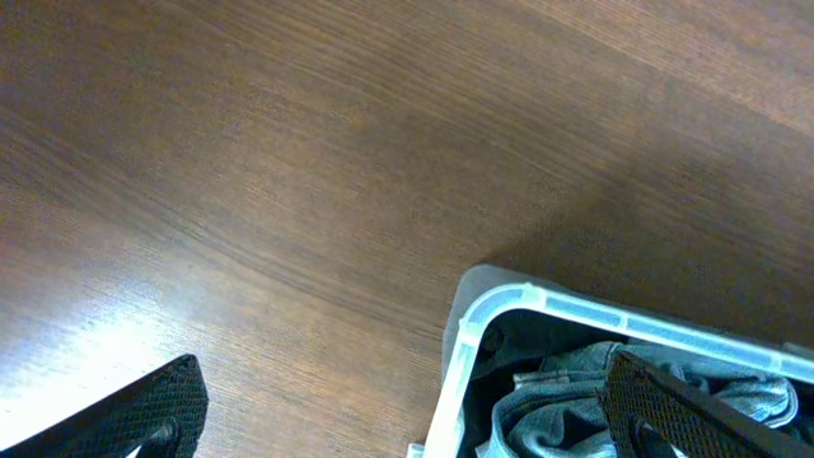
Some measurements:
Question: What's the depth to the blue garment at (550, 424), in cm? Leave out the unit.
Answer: 19.8

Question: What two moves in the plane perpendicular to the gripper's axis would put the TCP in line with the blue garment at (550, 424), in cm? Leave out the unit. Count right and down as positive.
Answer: [6.9, 9.9]

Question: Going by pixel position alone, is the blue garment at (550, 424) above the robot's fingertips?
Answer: no

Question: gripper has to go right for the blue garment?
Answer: yes

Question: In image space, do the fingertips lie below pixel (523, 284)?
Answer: yes

